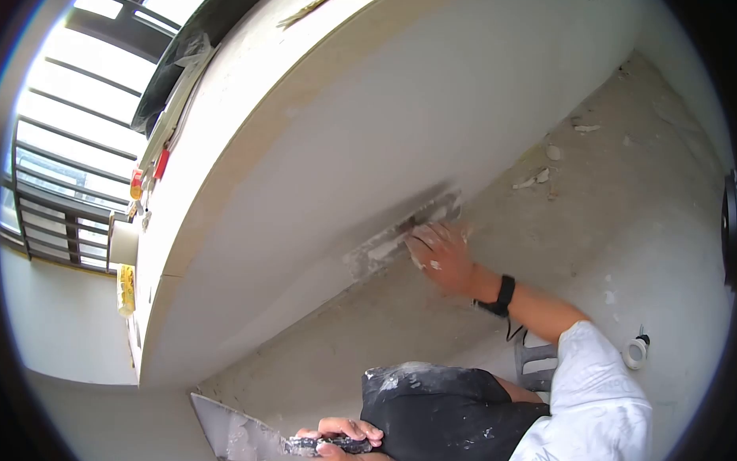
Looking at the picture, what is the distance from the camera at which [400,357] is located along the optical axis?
60.8cm

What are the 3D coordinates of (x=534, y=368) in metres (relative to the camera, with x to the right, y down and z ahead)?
(0.365, 0.303, 0.377)

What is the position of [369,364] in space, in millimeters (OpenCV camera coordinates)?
(2, 402, 653)

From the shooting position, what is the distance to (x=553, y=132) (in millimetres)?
468

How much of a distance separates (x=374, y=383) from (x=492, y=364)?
39.6 cm

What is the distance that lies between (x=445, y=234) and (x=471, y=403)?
239 millimetres

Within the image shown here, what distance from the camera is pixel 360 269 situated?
0.396 metres

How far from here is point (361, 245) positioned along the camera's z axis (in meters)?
0.371

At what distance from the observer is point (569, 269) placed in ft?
1.401

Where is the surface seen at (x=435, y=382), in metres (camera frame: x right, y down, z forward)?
(0.079, 0.179, 0.238)

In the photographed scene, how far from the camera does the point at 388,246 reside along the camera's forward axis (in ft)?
1.300

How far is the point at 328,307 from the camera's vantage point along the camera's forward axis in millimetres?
737

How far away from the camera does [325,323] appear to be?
72.6cm

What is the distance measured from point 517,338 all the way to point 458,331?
0.514 feet

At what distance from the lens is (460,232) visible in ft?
1.154

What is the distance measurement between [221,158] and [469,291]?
0.374 metres
